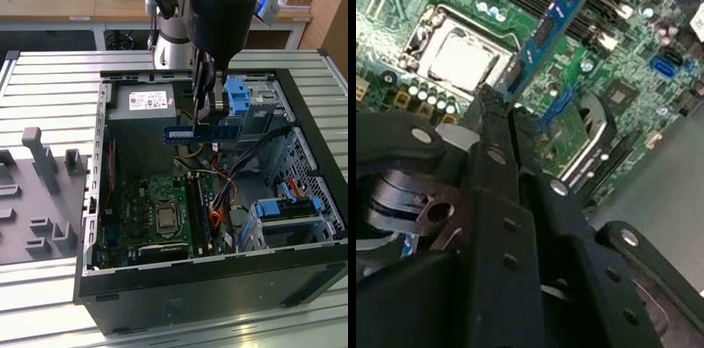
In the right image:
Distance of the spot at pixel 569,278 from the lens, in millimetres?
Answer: roughly 97 millimetres
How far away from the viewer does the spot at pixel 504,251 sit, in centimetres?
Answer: roughly 8.6 centimetres
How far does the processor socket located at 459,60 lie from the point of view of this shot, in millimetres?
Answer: roughly 330 millimetres
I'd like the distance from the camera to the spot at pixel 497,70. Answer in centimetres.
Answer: roughly 33.9 centimetres
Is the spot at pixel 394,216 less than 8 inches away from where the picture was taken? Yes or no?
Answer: yes
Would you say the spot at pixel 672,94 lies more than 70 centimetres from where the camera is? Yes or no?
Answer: no
